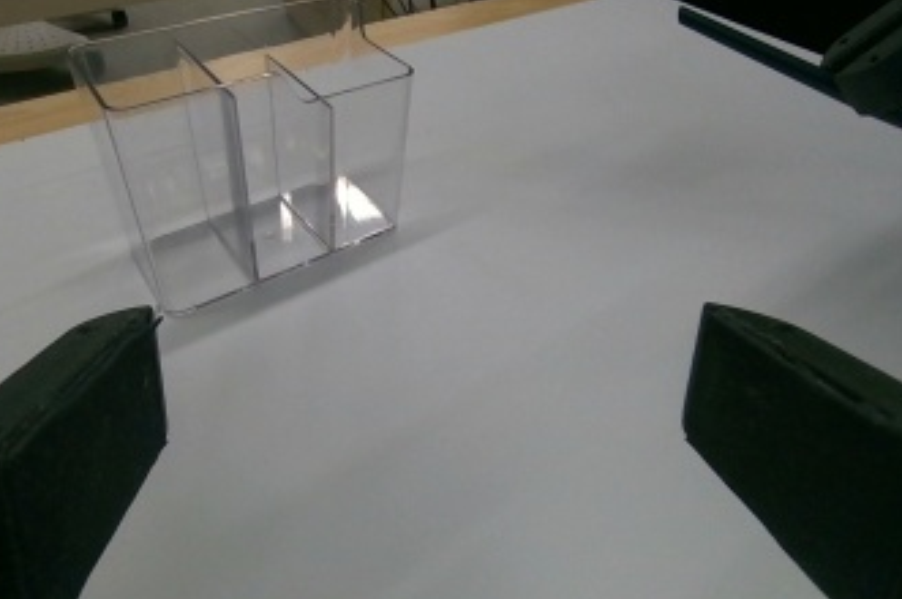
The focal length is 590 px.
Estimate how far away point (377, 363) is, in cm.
24.9
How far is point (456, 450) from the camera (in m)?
0.221
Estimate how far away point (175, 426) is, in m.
0.225
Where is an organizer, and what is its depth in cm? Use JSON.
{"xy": [252, 99], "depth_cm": 21.6}
